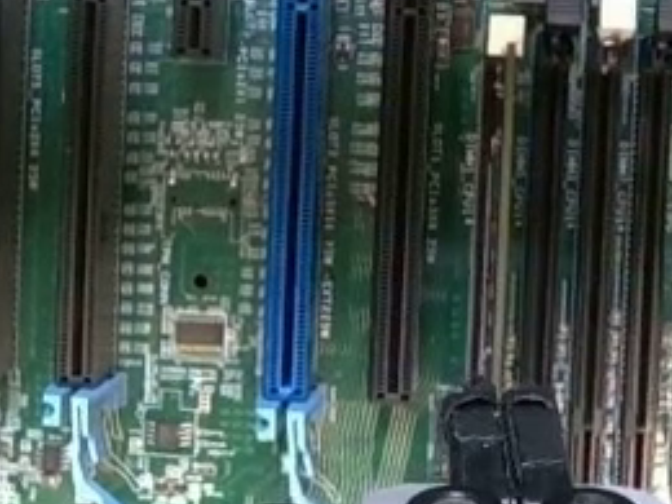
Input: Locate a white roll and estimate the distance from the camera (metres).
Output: I'd need a view that shows the white roll, and this one doesn't.
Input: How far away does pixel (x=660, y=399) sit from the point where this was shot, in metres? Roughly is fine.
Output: about 0.20 metres
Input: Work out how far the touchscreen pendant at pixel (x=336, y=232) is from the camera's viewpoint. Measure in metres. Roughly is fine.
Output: This photo doesn't show any touchscreen pendant.
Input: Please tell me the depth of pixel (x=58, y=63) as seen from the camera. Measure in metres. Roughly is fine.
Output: about 0.21 metres
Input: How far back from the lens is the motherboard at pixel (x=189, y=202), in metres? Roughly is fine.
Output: about 0.21 metres
